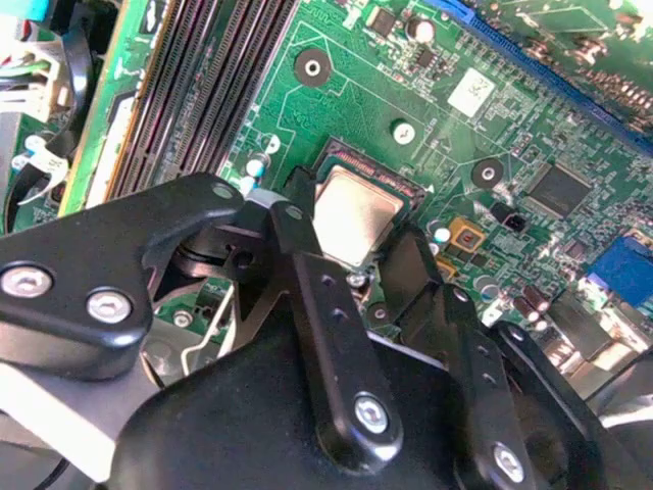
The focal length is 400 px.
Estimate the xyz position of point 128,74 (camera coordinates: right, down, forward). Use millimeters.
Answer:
(-54, -46, 110)

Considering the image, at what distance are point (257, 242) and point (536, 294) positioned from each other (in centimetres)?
12.9

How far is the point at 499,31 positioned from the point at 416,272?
7.7cm

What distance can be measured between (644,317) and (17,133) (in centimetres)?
24.7

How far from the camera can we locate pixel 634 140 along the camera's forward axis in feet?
0.466

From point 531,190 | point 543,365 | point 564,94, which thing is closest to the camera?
point 543,365

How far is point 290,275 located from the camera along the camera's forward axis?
0.290 feet

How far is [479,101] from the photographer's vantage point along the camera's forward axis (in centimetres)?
14.0

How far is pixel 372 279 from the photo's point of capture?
0.569 ft

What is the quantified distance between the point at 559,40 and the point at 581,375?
13.8cm

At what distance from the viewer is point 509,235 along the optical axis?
0.546 feet

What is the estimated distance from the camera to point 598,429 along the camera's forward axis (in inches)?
3.80

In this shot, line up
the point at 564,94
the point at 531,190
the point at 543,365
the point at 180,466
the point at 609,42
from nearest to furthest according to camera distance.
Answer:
the point at 180,466, the point at 609,42, the point at 543,365, the point at 564,94, the point at 531,190

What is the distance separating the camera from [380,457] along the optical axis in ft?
0.195

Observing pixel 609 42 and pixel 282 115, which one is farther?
pixel 282 115

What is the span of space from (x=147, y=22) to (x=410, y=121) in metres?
0.087

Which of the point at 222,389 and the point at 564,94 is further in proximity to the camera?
the point at 564,94

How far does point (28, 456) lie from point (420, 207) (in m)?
0.237

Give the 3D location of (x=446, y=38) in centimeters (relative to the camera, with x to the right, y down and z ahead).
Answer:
(3.9, -6.7, 13.0)

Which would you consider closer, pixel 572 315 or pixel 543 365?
pixel 543 365

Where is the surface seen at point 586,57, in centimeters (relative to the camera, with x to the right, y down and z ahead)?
(5.8, -4.1, 8.9)

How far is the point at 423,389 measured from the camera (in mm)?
83

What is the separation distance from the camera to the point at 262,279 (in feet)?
0.357
